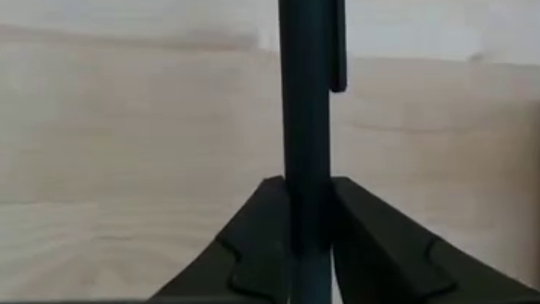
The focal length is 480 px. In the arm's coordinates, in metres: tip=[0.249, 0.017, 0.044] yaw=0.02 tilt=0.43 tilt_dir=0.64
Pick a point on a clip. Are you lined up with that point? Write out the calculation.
Clip: pixel (338, 24)
Spot straight below the gripper: (233, 150)
Error right in the picture ≈ 0.001 m
Error up in the picture ≈ 0.037 m
Picture right, in the arm's axes = (cos(yaw), sin(yaw)) = (cos(0.02), sin(0.02)) = (1.000, 0.020)
Picture up, in the arm's axes = (-sin(yaw), cos(yaw)) = (-0.020, 1.000)
Move = error right * picture right + error up * picture up = 0.001 * (1.000, 0.020) + 0.037 * (-0.020, 1.000) = (0.000, 0.037) m
Target = tip + move = (0.249, 0.017) + (0.000, 0.037) = (0.249, 0.054) m
Length of the move = sqrt(0.000^2 + 0.037^2) = 0.037 m
Lined up (within 0.02 m)? 0.037 >= 0.02, so no
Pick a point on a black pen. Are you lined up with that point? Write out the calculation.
Black pen: pixel (302, 60)
Spot straight below the gripper: (233, 150)
Error right in the picture ≈ -0.006 m (measured in the arm's xy plane; from this camera angle, the point appears right of the landing spot)
Error up in the picture ≈ 0.030 m
Picture right, in the arm's axes = (cos(yaw), sin(yaw)) = (cos(0.02), sin(0.02)) = (1.000, 0.020)
Picture up, in the arm's axes = (-sin(yaw), cos(yaw)) = (-0.020, 1.000)
Move = error right * picture right + error up * picture up = -0.006 * (1.000, 0.020) + 0.030 * (-0.020, 1.000) = (-0.007, 0.030) m
Target = tip + move = (0.249, 0.017) + (-0.007, 0.030) = (0.242, 0.047) m
Length of the move = sqrt((-0.007)^2 + 0.030^2) = 0.031 m
Lined up (within 0.02 m)? 0.031 >= 0.02, so no
